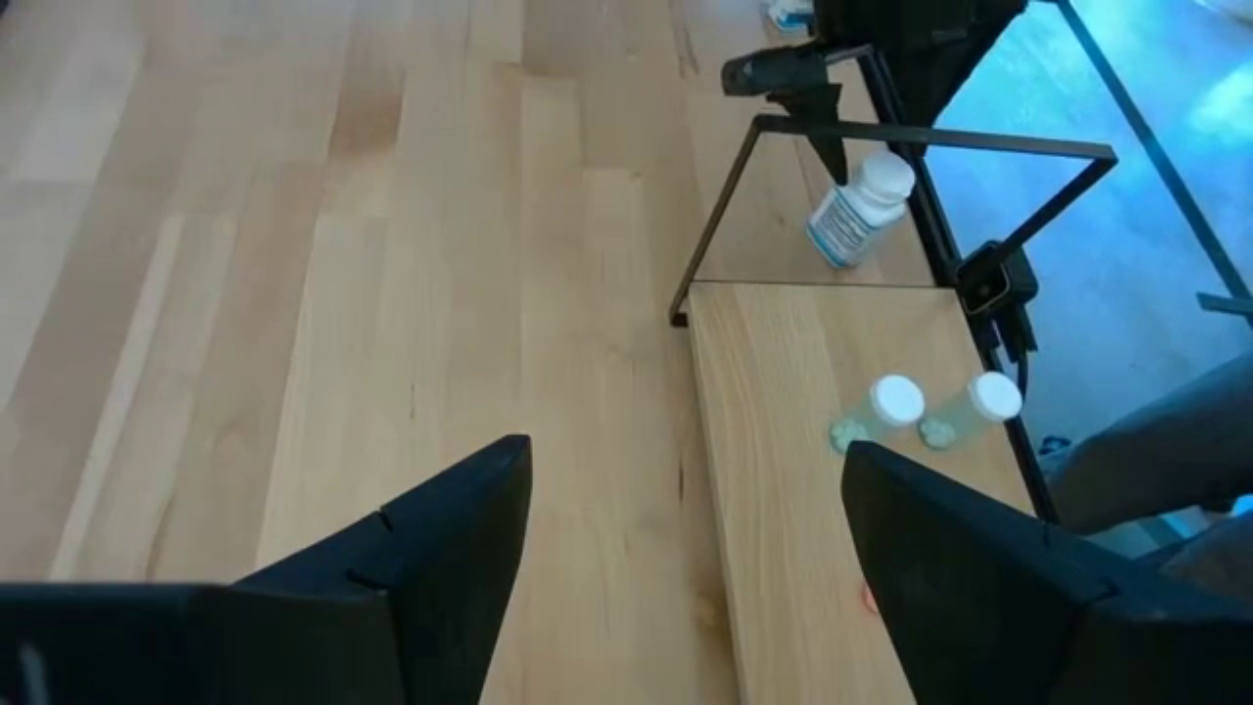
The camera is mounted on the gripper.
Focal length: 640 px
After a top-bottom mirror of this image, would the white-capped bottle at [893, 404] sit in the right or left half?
right
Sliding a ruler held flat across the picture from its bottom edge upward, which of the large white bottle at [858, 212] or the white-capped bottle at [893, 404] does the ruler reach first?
the white-capped bottle
